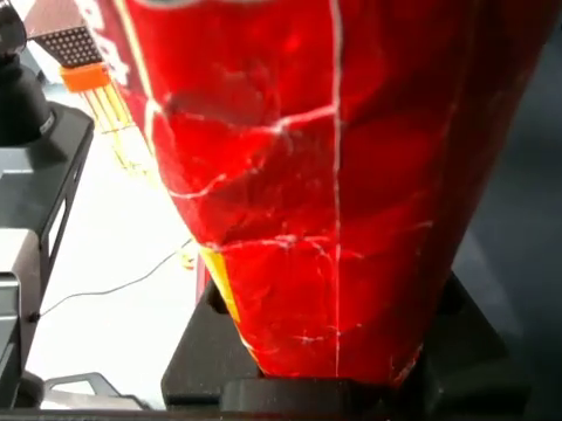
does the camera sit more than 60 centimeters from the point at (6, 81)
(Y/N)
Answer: N
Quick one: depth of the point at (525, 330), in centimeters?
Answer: 18.1 centimeters
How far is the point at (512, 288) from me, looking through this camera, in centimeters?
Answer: 19.4 centimeters
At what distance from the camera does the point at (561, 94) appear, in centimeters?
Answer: 28.1 centimeters
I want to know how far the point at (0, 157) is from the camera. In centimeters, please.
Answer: 44.4 centimeters
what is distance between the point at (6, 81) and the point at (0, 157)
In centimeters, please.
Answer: 8.5 centimeters
